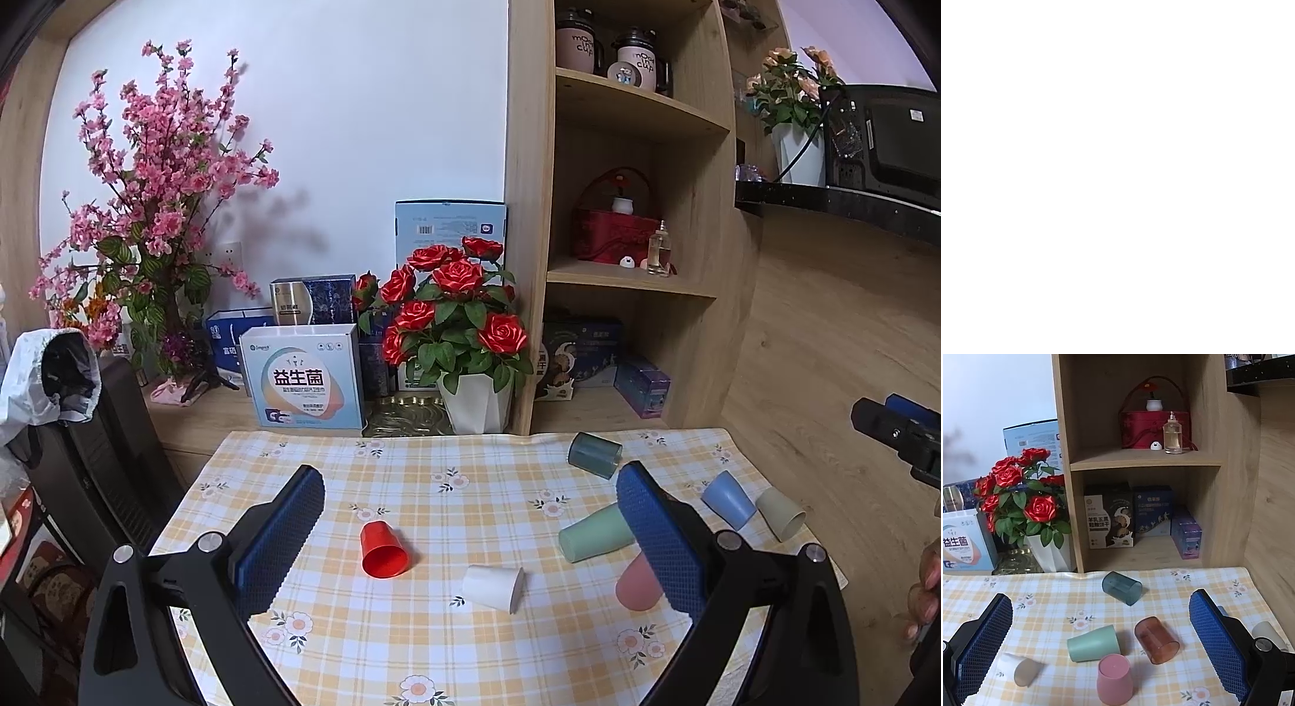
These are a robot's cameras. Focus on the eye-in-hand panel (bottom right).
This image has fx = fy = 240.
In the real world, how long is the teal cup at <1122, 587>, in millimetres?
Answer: 113
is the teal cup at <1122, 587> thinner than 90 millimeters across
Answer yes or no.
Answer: Yes.
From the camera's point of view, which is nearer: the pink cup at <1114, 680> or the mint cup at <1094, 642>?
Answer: pink cup
